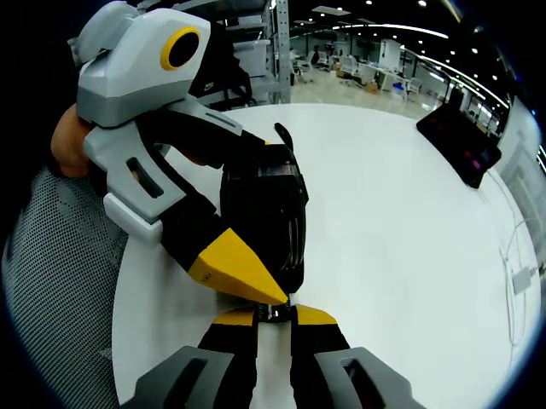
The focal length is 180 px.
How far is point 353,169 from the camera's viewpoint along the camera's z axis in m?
0.220

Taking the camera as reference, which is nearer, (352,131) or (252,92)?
(352,131)

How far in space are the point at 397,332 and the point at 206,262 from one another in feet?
0.539

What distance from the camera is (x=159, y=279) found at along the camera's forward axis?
147 mm

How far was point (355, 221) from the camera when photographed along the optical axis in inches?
6.85

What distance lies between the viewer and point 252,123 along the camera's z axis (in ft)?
1.062

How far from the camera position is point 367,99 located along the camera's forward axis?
2.314 metres

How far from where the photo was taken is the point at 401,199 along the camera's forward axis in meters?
0.190

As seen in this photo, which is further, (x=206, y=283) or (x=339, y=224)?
(x=339, y=224)

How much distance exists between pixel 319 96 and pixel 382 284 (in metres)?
2.938

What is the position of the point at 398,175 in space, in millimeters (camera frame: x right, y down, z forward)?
(182, -59, 215)

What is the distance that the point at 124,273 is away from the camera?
0.482 feet

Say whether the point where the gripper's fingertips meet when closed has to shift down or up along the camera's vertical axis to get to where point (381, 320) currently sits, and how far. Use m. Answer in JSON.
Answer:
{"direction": "down", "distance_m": 0.028}

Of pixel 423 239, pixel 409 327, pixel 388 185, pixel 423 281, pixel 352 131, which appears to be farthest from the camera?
pixel 352 131

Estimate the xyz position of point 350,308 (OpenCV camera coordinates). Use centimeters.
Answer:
(6.3, 7.6, 12.7)

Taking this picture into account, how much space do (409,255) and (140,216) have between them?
0.731 ft

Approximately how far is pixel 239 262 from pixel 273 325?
0.078m

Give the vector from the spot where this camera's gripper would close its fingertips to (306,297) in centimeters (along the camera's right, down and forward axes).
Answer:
(2.2, 0.5, 1.0)

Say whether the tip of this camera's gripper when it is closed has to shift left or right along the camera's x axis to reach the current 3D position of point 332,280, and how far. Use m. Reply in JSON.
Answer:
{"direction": "right", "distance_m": 0.045}

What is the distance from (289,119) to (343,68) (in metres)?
4.348

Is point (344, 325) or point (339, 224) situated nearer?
point (344, 325)

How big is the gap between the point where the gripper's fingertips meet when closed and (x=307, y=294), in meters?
0.026

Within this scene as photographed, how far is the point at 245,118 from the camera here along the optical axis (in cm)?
34.5

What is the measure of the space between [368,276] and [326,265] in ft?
0.139

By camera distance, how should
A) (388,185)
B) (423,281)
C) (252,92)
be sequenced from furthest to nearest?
1. (252,92)
2. (388,185)
3. (423,281)

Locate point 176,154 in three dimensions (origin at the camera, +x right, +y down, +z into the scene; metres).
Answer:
(-0.182, -0.114, 0.285)

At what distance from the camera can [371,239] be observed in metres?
0.162
